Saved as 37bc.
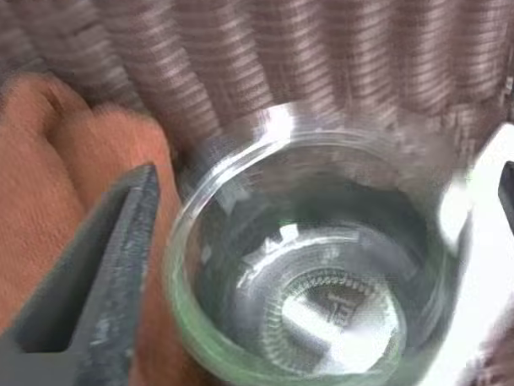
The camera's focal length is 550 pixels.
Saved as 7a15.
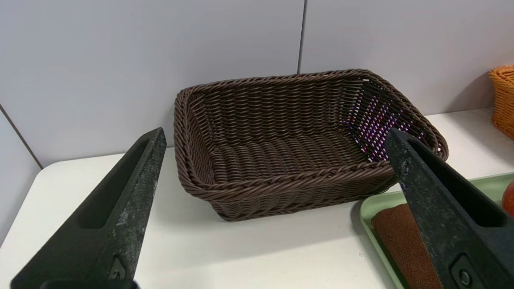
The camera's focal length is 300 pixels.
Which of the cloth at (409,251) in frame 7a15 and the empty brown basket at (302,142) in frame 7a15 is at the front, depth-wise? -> the cloth
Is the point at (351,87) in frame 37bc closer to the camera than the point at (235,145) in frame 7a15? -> yep
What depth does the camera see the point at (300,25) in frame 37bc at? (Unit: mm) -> around 161 millimetres
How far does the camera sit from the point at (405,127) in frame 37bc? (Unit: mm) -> around 214 millimetres
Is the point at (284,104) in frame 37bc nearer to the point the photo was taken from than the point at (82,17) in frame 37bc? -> nope
